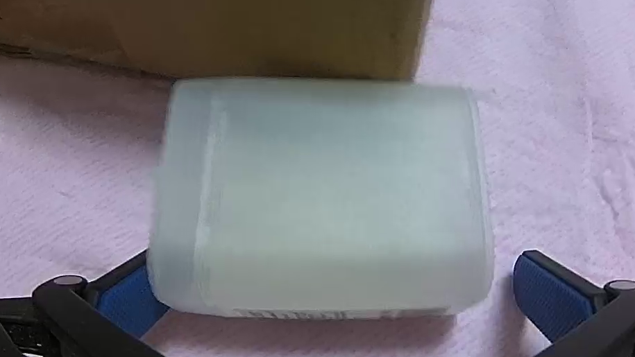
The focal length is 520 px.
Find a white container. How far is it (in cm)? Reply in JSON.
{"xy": [321, 197], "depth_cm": 11.4}
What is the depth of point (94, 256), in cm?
15.2
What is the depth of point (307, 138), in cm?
11.9
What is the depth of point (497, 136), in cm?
17.5
